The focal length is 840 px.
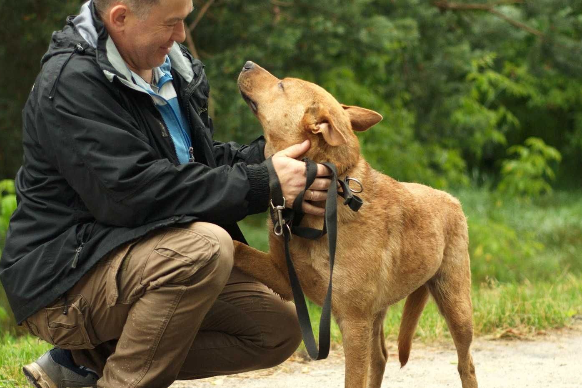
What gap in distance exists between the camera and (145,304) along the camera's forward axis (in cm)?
337

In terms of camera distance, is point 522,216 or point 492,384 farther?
point 522,216

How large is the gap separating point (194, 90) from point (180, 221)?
0.85 meters

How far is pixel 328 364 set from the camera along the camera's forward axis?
543 centimetres

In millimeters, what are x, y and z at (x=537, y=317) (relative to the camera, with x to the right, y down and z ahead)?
(1832, 918, 6204)

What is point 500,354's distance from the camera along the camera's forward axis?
560cm

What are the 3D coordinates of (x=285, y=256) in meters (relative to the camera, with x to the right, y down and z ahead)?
(-0.02, 0.28, 3.77)

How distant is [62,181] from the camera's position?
140 inches

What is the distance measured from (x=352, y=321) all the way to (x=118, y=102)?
138 centimetres

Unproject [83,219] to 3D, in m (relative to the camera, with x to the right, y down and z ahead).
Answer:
(-0.88, 0.11, 3.54)

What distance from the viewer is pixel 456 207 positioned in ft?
14.1

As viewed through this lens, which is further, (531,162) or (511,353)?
(531,162)

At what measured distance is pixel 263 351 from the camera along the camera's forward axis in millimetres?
3970

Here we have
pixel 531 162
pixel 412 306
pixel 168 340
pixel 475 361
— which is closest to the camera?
pixel 168 340

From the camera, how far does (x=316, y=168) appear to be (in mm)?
3650

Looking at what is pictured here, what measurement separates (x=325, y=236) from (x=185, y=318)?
72 cm

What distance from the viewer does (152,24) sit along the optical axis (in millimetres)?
3613

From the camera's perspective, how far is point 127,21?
362 centimetres

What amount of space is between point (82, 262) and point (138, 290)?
0.89 feet

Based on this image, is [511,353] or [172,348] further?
[511,353]

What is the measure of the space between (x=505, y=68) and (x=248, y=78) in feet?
39.7

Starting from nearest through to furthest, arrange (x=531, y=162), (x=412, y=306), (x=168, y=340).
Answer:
(x=168, y=340) < (x=412, y=306) < (x=531, y=162)

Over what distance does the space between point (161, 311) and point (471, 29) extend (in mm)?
8493
